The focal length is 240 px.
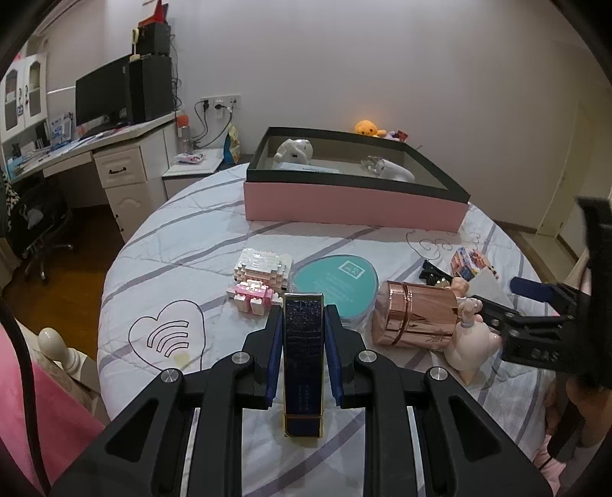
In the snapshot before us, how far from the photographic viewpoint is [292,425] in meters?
0.09

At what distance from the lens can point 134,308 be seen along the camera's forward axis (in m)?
0.15

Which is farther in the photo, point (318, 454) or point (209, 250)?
point (209, 250)

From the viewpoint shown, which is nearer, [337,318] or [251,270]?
[337,318]

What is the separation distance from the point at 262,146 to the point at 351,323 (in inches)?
11.23

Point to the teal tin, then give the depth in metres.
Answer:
[337, 283], 0.148 metres

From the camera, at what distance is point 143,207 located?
3.120ft

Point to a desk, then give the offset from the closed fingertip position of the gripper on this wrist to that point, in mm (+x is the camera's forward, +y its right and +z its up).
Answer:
(115, 145), offset (592, -824, 507)

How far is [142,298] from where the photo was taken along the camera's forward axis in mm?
156

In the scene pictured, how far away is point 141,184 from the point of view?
2.853 ft

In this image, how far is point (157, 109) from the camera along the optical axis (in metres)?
0.89

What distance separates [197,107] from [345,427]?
4.972 ft

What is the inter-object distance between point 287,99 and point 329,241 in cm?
125.3

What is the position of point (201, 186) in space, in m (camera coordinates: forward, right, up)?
(0.305, -0.141, 0.093)

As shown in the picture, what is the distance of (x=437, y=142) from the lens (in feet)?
4.28

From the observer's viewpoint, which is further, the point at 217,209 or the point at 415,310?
the point at 217,209

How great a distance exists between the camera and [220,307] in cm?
16.0

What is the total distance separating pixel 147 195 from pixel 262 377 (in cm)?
114.2

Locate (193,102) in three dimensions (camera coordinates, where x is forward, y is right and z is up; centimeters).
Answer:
(108.3, -63.3, 88.4)
